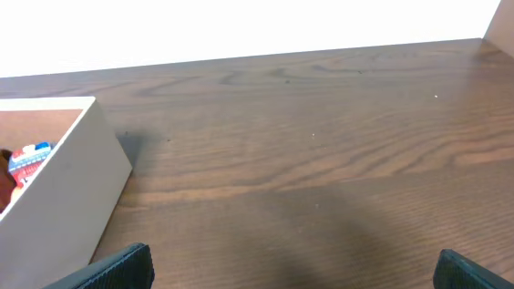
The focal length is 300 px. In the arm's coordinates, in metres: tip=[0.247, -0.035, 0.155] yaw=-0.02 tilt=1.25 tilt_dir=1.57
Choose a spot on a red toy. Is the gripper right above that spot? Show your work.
Red toy: pixel (26, 164)
Going straight down, the gripper lands: below the image
Offset right in the image ≈ -0.244 m
Offset up in the image ≈ 0.146 m
Image right, in the arm's axes = (cos(yaw), sin(yaw)) = (cos(-0.02), sin(-0.02)) = (1.000, -0.020)
Image up, in the arm's axes = (-sin(yaw), cos(yaw)) = (0.020, 1.000)
Move = offset right × image right + offset up × image up = -0.244 × (1.000, -0.020) + 0.146 × (0.020, 1.000) = (-0.241, 0.151) m
New position = tip + move = (0.247, -0.035) + (-0.241, 0.151) = (0.006, 0.116) m
Length of the move = √((-0.241)² + 0.151²) = 0.284 m
Lined up (within 0.02 m)? 0.284 ≥ 0.02, so no
